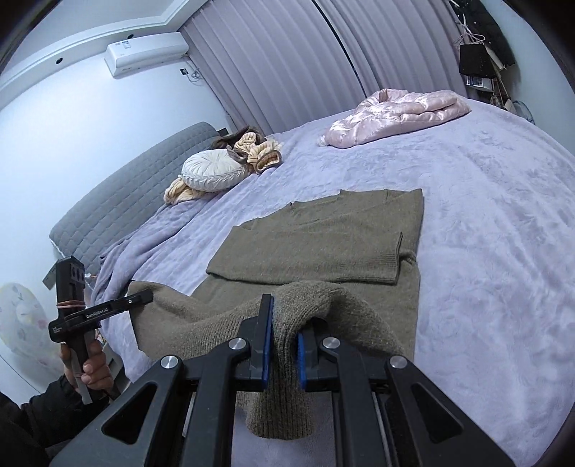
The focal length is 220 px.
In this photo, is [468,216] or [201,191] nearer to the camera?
[468,216]

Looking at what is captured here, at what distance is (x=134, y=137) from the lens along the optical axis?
1.301 metres

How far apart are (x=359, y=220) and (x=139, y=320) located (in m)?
0.376

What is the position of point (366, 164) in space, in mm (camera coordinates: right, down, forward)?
(219, -208, 513)

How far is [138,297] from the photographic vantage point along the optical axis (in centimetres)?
26.3

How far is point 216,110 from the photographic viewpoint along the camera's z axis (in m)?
2.062

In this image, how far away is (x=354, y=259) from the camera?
0.928 ft

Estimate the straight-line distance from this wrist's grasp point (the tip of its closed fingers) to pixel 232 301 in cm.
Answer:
24.7

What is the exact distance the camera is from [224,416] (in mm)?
44

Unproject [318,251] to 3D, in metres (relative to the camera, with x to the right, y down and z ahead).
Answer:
(0.056, 0.010, 0.337)

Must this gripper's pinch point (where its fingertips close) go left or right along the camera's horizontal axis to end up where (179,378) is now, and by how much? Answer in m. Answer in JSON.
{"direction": "left", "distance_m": 0.035}

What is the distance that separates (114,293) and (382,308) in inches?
36.70

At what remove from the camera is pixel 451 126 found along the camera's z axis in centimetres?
47.3

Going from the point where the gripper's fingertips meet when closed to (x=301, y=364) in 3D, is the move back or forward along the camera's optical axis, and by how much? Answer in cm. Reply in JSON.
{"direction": "back", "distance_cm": 6.0}

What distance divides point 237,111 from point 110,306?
245.4 cm

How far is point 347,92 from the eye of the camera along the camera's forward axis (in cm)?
145.3

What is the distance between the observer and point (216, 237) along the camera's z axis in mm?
607

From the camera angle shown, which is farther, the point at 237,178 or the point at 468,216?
the point at 237,178

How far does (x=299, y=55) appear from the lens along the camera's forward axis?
1356 millimetres

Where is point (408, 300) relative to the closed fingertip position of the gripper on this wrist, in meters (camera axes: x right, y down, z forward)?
(0.136, 0.024, 0.077)

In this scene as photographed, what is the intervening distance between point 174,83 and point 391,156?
2258 mm

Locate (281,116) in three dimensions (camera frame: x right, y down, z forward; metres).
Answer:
(-0.006, -1.239, 1.865)

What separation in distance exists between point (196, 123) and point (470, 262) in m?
2.304

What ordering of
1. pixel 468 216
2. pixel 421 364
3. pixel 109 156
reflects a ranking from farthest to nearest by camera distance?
pixel 109 156, pixel 468 216, pixel 421 364

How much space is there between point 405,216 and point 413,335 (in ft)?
0.632

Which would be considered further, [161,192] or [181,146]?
[181,146]

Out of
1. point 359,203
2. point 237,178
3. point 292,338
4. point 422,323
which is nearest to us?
point 292,338
